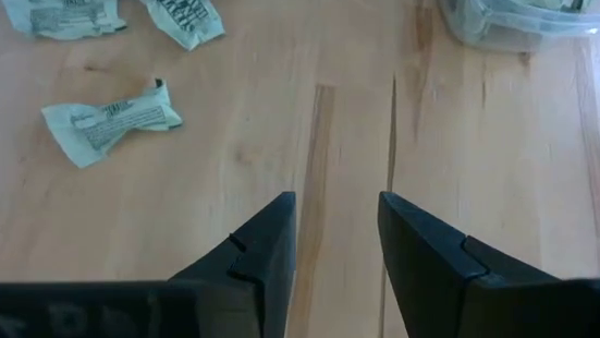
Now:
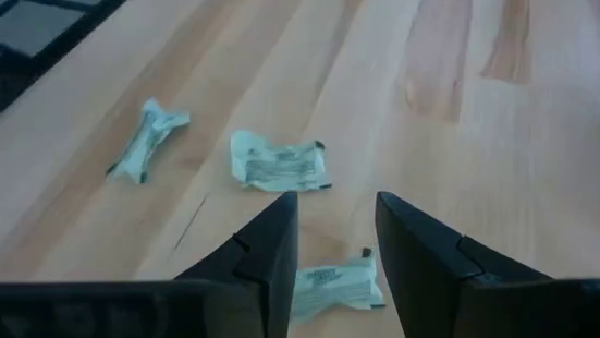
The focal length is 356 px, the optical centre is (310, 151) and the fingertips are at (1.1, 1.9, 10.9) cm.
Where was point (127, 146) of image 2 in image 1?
out of view
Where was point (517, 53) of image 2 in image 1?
out of view
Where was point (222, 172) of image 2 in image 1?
[0, 23]
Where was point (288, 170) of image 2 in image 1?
[78, 16]
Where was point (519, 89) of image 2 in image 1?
out of view
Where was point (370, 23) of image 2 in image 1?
out of view
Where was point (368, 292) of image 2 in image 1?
[162, 115]
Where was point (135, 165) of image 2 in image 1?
out of view
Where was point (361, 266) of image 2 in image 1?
[152, 94]
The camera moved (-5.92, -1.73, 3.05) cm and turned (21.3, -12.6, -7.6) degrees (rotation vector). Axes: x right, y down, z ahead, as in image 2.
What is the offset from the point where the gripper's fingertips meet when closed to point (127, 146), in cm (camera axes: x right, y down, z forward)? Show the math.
Match in image 1: out of view, so can't triangulate
Estimated depth ≈ 18.6 cm
Right of the camera = (x - centre x) * depth / focal length = (127 - 310) * 18.6 / 356 = -9.6 cm
Down from the camera = (y - centre y) * depth / focal length = (146 - 151) * 18.6 / 356 = -0.3 cm
Offset = (right, down, depth) - fingertips = (-9.6, -0.3, 18.6) - (1.1, 1.9, 10.9) = (-10.7, -2.2, 7.7) cm
Would closing now pinch that exact spot? no
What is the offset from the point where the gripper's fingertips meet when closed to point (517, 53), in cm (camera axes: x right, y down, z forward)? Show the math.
Match in image 1: out of view, so can't triangulate
Estimated depth ≈ 25.2 cm
Right of the camera ≈ 14.9 cm
Down from the camera ≈ -7.0 cm
Offset = (right, down, depth) - fingertips = (14.9, -7.0, 25.2) - (1.1, 1.9, 10.9) = (13.8, -8.9, 14.3) cm
Would closing now pinch that exact spot? no
